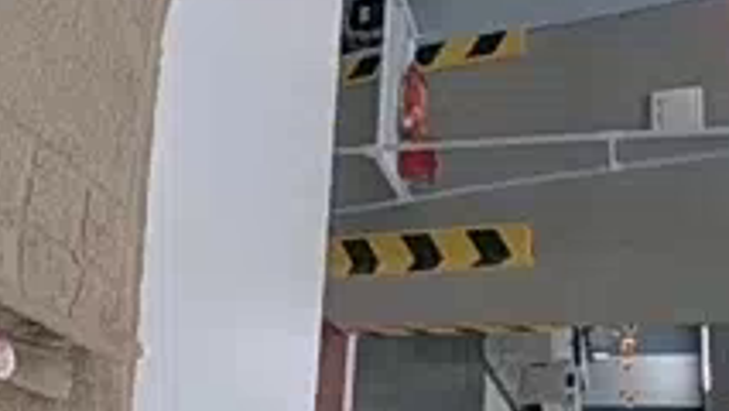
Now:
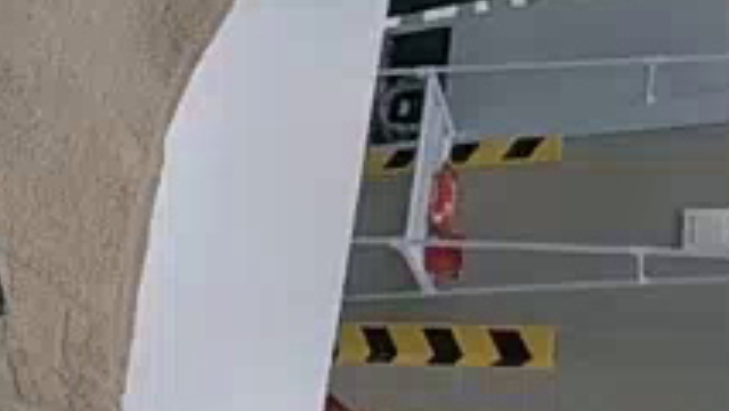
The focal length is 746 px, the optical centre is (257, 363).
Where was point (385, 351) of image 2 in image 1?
[367, 262]
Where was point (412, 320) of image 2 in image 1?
[390, 228]
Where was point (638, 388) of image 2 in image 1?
[615, 276]
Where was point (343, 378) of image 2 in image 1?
[331, 292]
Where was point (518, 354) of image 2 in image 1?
[497, 253]
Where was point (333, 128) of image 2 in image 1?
[315, 3]
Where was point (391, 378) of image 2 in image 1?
[375, 289]
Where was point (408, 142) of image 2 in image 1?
[372, 48]
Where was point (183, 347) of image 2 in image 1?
[203, 209]
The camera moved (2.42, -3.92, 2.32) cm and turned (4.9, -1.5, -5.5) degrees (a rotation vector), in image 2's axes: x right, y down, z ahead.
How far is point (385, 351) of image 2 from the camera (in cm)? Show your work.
Same point in image 1: (367, 262)
Lens distortion: small
Without the rotation = (367, 262) rotated by (-4.9, 1.5, 5.5) degrees = (392, 338)
Shift in y = 338 - 351 = -13 px
Pixels from centre = 338 - 363 = -25 px
Depth = (focal length * move down - pixels from centre * move ahead) / shift = (746 * (-3.92) - (-25) * 2.32) / (-13) = (-2924.32 - (-58)) / (-13) = -2866.32 / (-13) = 220.5 cm
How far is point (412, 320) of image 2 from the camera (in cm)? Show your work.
Same point in image 1: (390, 228)
Lens distortion: small
Without the rotation = (390, 228) rotated by (-4.9, 1.5, 5.5) degrees = (418, 307)
Shift in y = 307 - 320 = -13 px
Pixels from centre = 307 - 363 = -56 px
Depth = (focal length * move down - pixels from centre * move ahead) / shift = (746 * (-3.92) - (-56) * 2.32) / (-13) = (-2924.32 - (-129.92)) / (-13) = -2794.4 / (-13) = 215.0 cm
